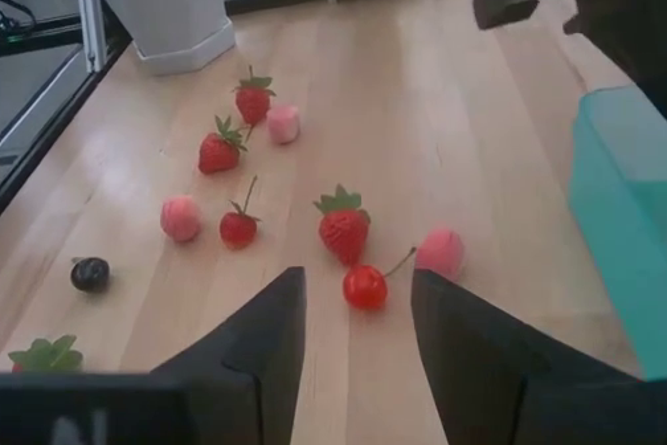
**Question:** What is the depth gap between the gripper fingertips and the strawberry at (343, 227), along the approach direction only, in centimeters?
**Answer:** 15.7 cm

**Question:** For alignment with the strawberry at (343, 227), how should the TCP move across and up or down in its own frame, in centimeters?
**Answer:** right: 0.5 cm, down: 3.8 cm

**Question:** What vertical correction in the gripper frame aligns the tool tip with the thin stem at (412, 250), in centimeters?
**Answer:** down: 5.6 cm

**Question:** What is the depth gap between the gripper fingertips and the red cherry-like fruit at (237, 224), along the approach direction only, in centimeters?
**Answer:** 18.9 cm

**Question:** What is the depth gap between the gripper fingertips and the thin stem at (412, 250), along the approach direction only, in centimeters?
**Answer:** 16.1 cm

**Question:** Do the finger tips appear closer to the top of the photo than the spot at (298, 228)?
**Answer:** no

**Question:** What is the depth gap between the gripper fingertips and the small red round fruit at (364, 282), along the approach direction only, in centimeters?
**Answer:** 12.3 cm

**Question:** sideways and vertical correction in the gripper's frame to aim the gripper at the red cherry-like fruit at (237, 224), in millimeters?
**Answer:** left: 68 mm, down: 48 mm

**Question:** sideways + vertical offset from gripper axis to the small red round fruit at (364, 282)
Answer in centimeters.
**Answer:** right: 1.6 cm, down: 6.0 cm

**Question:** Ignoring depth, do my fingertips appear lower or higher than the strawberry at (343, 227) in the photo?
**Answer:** lower

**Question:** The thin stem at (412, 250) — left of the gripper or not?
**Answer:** no

